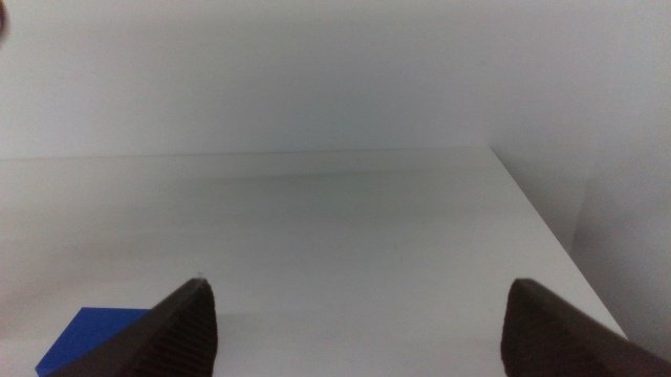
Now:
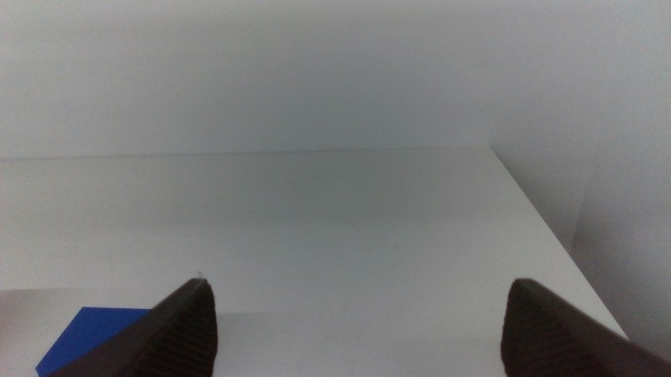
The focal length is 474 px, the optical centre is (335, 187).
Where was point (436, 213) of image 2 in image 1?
[436, 213]
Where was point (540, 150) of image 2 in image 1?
[540, 150]
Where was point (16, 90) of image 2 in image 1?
[15, 91]
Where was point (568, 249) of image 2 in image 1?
[568, 250]
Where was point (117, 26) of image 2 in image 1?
[117, 27]
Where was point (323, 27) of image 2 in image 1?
[322, 28]
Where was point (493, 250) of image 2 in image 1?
[493, 251]
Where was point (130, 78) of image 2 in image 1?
[129, 78]
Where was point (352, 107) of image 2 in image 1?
[352, 107]
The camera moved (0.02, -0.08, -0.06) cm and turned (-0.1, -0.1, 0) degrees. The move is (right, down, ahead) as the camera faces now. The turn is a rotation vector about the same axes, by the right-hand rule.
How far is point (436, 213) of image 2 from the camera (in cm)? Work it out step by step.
In image 1: (436, 213)
Lens distortion: small
Corrected for the turn = (436, 213) rotated by (0.1, 0.1, 0) degrees = (437, 212)
Parallax in x = 437 - 436 = 1 px, too small to triangulate
Estimated depth ≈ 51.2 cm
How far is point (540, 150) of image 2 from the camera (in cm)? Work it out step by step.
In image 1: (540, 150)
Lens distortion: small
Corrected for the turn = (540, 150) rotated by (0.1, 0.1, 0) degrees = (541, 149)
Parallax in x = 541 - 540 = 1 px, too small to triangulate
Estimated depth ≈ 67.3 cm
